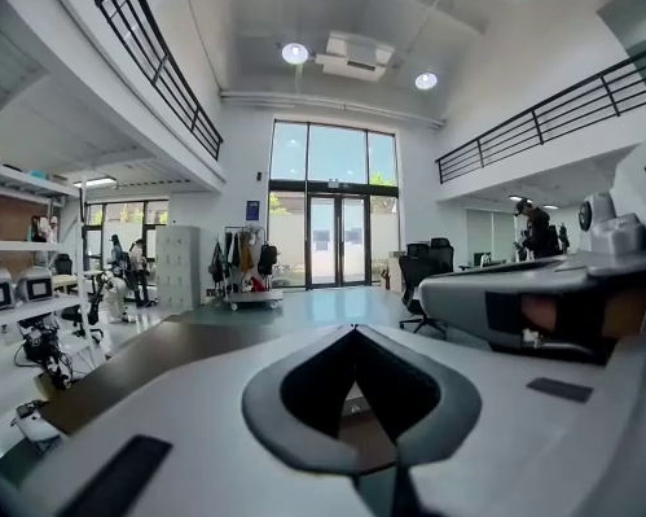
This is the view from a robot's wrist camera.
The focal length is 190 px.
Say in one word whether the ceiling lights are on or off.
On

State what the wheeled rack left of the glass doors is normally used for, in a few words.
Hanging clothes and bags

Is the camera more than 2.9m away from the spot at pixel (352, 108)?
yes

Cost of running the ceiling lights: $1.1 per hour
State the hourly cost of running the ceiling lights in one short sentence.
Running the ceiling lights costs $1.1 per hour.

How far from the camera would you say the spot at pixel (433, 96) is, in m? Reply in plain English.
The camera is 4.25m from the spot at pixel (433, 96).

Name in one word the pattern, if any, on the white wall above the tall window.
Plain

